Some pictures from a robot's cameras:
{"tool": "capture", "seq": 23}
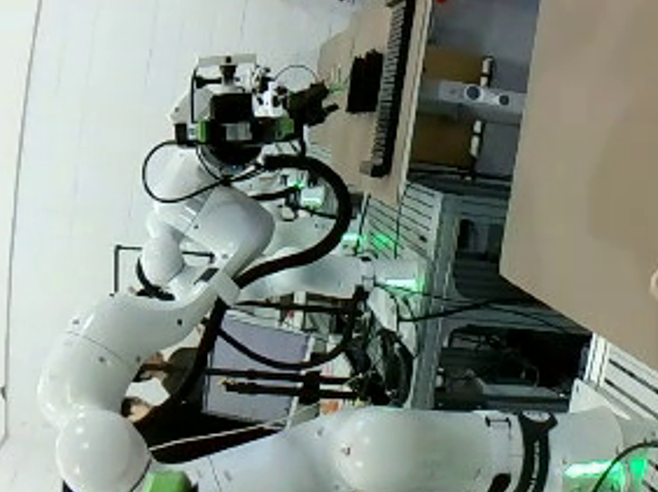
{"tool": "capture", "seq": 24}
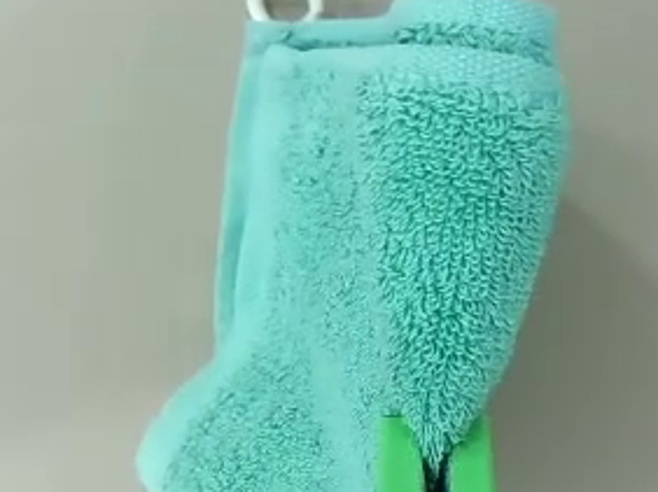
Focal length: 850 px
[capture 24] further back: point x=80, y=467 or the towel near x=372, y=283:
point x=80, y=467
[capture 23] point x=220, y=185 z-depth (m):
1.1
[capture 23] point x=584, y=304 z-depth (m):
0.9
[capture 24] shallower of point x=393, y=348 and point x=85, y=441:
point x=393, y=348
